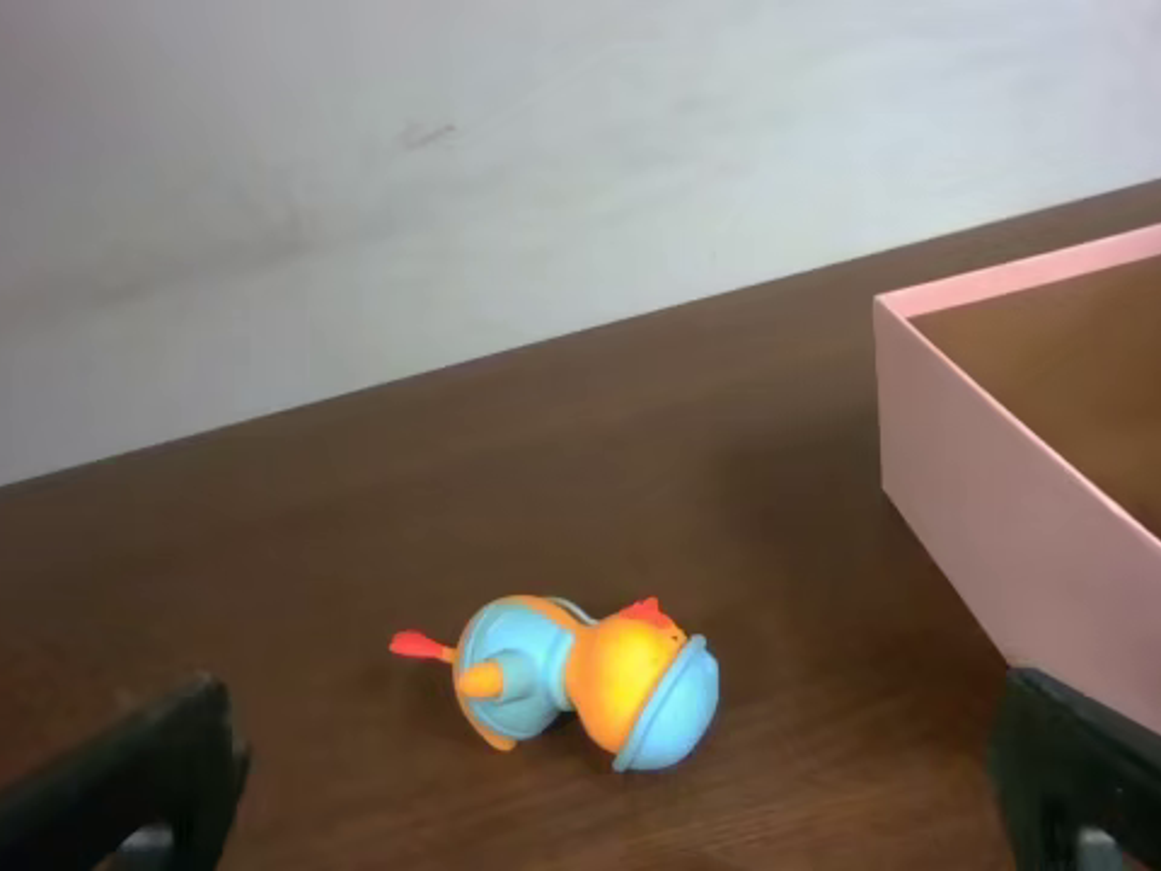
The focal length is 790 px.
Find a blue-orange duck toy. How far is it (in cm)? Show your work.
Position in the image: (547, 661)
Opposite edges: (455, 680), (716, 686)
Apparent size = √((716 - 455)² + (686 - 680)²) = 261 px
Physical size ≈ 9.2 cm
Distance from the camera = focal length × physical size / apparent size = 790 × 9.2 / 261 = 27.8 cm
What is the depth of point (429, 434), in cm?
53.9
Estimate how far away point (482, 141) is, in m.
0.556
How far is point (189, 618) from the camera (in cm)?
42.2
